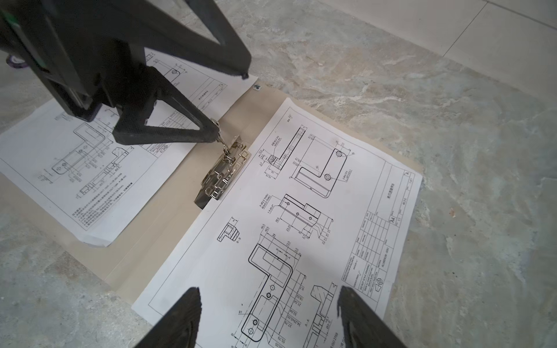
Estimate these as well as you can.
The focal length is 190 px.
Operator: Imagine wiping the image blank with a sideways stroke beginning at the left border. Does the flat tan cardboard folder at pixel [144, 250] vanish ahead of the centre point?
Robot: Yes
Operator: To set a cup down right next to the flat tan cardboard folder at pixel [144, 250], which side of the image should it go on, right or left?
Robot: Left
